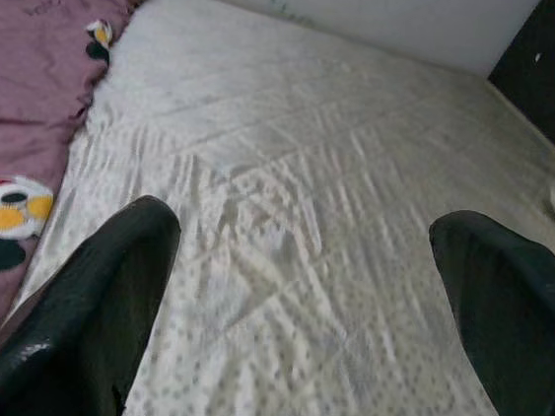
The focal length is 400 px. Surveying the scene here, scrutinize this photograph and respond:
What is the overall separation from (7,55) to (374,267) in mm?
697

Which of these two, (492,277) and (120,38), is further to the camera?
(120,38)

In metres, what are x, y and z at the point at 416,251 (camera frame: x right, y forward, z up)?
(0.223, 0.648, -0.070)

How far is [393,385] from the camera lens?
461mm

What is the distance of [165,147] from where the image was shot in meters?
0.65

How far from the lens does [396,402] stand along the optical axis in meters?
0.45

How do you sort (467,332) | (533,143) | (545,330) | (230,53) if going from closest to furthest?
(545,330)
(467,332)
(230,53)
(533,143)

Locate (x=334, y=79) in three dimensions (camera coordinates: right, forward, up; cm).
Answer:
(15.3, 106.7, 34.4)

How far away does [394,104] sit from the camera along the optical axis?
3.513ft

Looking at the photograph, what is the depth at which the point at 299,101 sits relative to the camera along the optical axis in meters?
0.91

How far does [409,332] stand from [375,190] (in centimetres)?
29.0

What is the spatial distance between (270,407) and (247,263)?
178 mm

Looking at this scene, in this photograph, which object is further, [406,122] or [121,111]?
[406,122]

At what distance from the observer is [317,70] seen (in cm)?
107.6

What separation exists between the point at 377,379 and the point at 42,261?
0.40m

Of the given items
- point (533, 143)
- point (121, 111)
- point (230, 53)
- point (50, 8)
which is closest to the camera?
point (121, 111)

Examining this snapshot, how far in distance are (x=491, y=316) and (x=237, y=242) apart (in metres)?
0.48

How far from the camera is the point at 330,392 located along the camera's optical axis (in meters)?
0.43

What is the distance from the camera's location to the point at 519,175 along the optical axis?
0.99 meters

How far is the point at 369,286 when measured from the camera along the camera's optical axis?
560 millimetres

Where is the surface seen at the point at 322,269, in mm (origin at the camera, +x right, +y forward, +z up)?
(63, 557, -85)

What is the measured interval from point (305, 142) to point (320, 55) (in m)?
0.50
